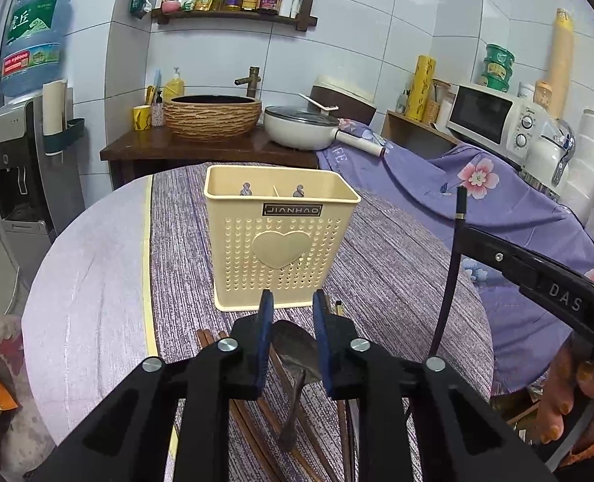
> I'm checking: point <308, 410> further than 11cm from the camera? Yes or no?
Yes
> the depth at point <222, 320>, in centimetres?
Roughly 27.2cm
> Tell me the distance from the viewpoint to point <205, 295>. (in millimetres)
Roughly 296mm
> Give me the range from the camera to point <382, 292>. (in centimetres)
Roughly 35.4cm
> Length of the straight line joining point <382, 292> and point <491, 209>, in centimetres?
Roughly 54.3cm
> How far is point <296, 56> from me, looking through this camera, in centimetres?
Roughly 95.8cm
